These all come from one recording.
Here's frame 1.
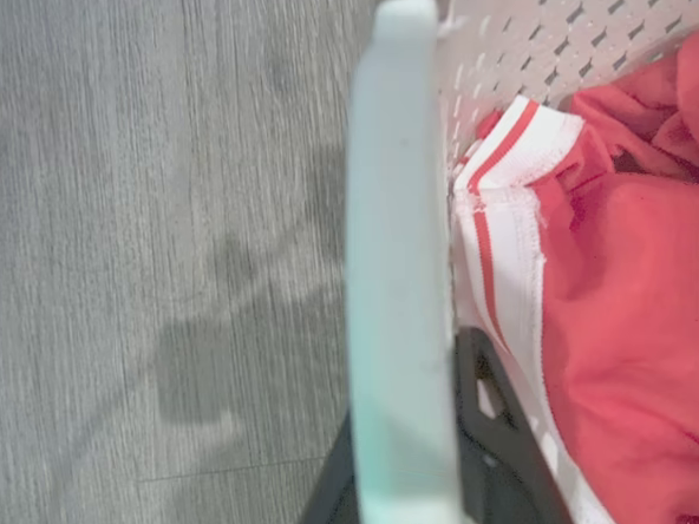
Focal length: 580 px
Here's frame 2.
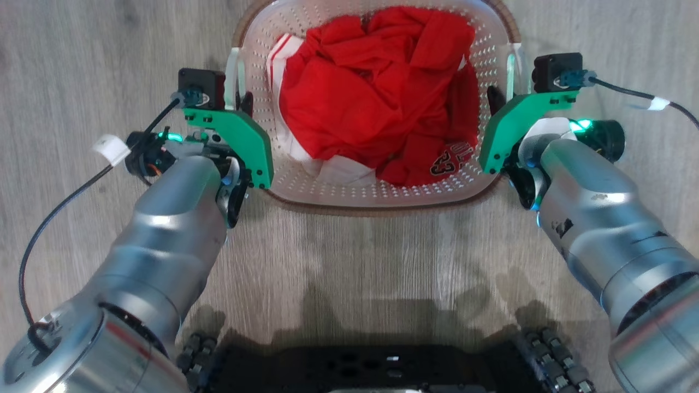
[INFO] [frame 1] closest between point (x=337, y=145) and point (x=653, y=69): Point (x=653, y=69).
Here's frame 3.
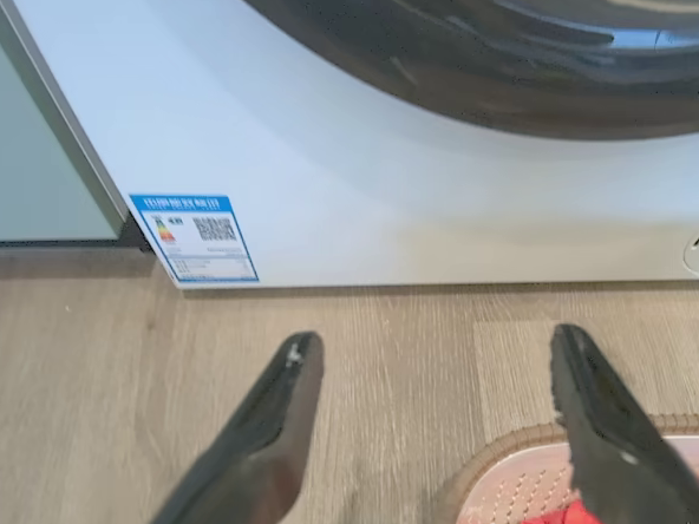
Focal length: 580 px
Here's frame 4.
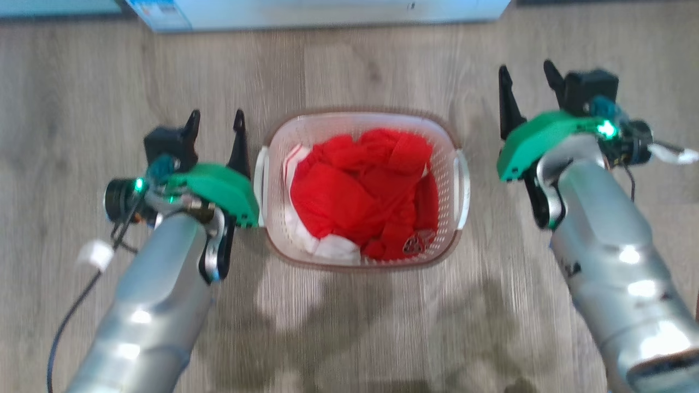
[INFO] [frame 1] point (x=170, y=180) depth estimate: 28.5 cm.
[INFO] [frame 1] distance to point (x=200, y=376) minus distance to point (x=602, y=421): 13.4 cm.
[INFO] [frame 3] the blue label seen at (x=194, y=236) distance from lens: 46.4 cm.
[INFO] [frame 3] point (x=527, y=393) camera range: 47.2 cm.
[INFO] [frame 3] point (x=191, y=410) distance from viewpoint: 49.6 cm.
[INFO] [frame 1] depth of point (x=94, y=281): 28.5 cm.
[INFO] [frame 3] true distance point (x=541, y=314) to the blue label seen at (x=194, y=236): 30.3 cm.
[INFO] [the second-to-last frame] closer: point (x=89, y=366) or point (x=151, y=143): Point (x=151, y=143).
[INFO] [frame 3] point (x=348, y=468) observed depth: 45.0 cm.
